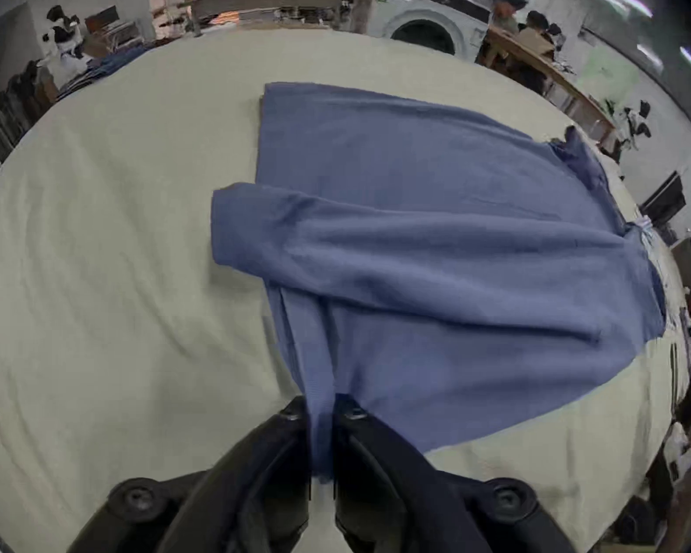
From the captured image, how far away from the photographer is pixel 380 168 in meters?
0.19

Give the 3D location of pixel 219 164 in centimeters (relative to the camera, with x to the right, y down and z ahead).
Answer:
(-9.2, -8.6, 15.8)

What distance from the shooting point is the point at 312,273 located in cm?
13.9

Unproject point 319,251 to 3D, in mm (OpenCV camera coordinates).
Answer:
(-15, -15, 143)

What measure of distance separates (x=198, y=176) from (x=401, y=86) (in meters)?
0.30

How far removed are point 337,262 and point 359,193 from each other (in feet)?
0.22

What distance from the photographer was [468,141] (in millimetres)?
231

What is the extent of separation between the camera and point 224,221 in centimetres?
13.3

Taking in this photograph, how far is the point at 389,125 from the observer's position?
0.701ft

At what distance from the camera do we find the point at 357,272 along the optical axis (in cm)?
14.5

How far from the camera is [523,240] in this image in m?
0.18

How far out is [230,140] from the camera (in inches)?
6.81

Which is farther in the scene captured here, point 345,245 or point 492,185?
point 492,185

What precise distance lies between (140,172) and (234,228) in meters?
0.12

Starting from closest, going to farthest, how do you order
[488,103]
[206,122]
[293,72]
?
[206,122] → [293,72] → [488,103]

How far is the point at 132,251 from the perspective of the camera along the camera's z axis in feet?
0.39

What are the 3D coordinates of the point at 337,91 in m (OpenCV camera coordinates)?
(-0.003, -0.194, 0.216)

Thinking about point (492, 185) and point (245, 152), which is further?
point (492, 185)

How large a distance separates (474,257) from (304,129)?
17.5cm

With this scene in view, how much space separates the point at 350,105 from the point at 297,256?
0.588 ft

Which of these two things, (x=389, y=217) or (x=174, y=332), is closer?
(x=174, y=332)

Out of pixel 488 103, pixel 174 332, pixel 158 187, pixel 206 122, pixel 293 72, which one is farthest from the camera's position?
pixel 488 103

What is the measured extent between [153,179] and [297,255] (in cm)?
13.5
